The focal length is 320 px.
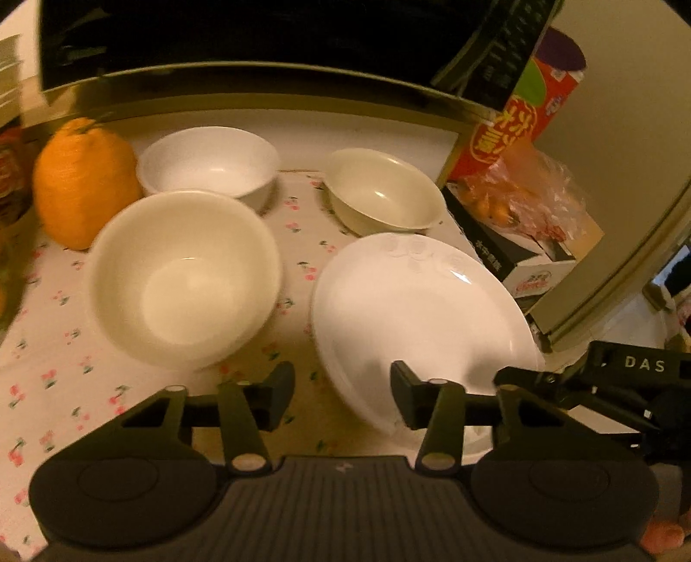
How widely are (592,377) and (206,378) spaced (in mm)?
201

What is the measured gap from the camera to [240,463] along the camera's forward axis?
5.8 centimetres

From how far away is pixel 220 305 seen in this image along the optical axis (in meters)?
0.20

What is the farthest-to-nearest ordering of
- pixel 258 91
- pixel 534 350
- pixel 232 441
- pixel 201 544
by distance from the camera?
pixel 258 91 → pixel 534 350 → pixel 232 441 → pixel 201 544

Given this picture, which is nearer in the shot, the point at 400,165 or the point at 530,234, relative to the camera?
the point at 400,165

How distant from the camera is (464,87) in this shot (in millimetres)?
247

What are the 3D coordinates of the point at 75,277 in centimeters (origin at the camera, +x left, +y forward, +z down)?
(19.4, 17.3, -1.2)

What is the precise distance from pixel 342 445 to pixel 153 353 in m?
0.12

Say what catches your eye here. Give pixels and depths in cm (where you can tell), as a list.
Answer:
- cherry-print cloth (56, 368)
- orange (82, 182): 14.7 cm

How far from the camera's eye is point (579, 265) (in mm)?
566

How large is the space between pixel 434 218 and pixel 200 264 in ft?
0.62

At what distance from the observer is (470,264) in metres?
0.25

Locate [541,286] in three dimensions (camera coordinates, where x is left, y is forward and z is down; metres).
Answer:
(-0.414, 0.578, -0.015)

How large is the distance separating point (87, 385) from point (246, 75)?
0.930 feet

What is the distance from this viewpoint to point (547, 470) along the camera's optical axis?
0.05 m

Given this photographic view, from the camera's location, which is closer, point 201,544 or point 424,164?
point 201,544

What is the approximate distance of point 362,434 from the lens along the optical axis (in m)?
0.17

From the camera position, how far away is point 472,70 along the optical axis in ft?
0.74
